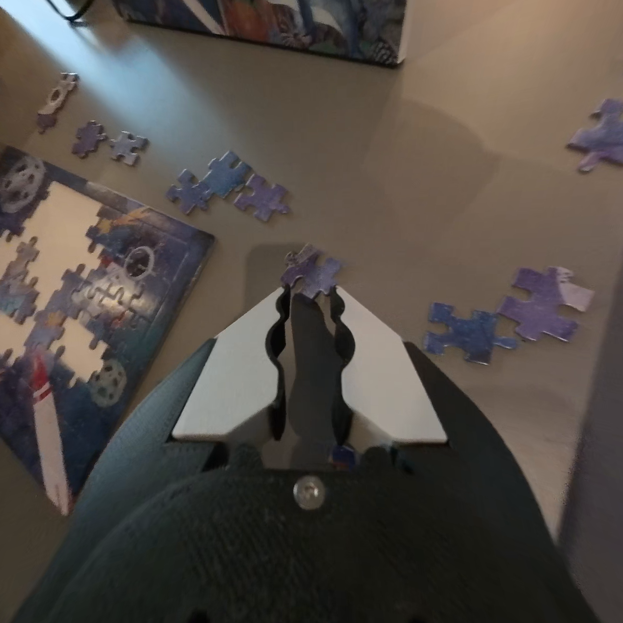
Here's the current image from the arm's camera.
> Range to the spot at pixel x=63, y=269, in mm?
Somewhere near 225 mm.
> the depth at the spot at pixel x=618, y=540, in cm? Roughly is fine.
About 10 cm from the camera.
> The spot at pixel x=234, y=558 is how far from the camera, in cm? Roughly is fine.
Approximately 4 cm.
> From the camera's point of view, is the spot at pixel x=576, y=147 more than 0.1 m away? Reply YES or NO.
YES
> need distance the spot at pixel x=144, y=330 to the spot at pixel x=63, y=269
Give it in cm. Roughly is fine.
Straight line: 11 cm.
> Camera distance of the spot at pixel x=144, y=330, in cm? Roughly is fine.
19 cm, roughly.
